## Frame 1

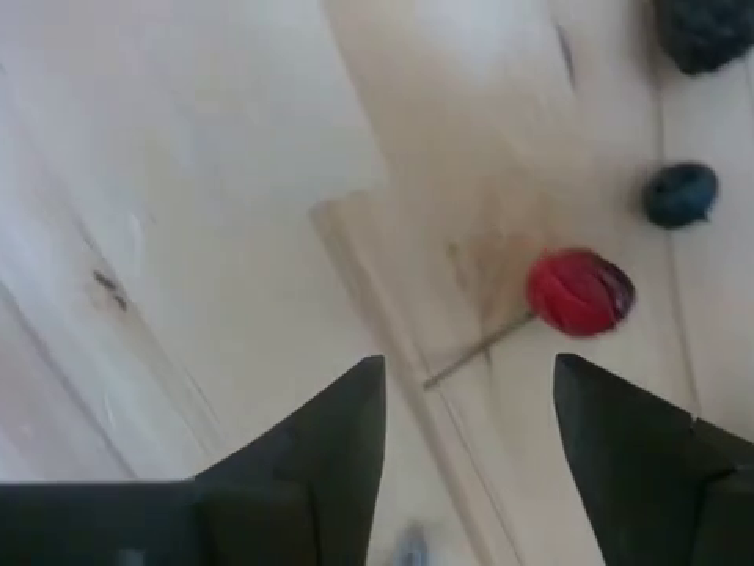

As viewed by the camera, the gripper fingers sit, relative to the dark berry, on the left.
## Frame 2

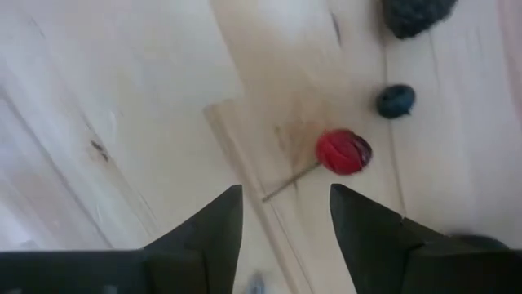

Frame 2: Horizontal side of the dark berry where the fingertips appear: left
